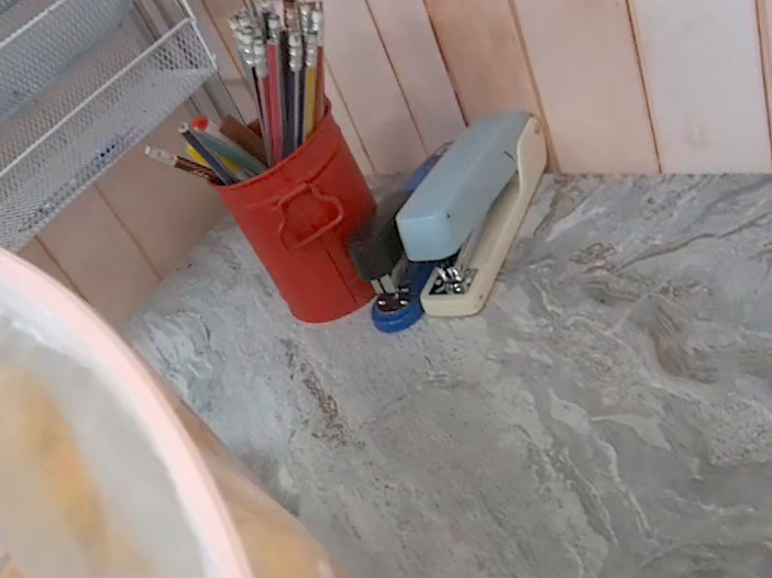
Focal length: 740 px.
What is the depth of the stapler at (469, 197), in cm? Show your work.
True size ≈ 13.7 cm
Edge pixels: (421, 305), (507, 114)
Size in pixels = √((507 - 421)² + (305 - 114)²) = 209 px
Depth = focal length · true size / size in pixels = 740 · 13.7 / 209 = 48.5 cm
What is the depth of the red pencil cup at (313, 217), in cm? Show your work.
True size ≈ 11.2 cm
Edge pixels: (280, 163), (367, 302)
Size in pixels = √((367 - 280)² + (302 - 163)²) = 164 px
Depth = focal length · true size / size in pixels = 740 · 11.2 / 164 = 50.5 cm
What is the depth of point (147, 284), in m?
0.738
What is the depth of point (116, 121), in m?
0.610
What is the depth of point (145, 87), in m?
0.619
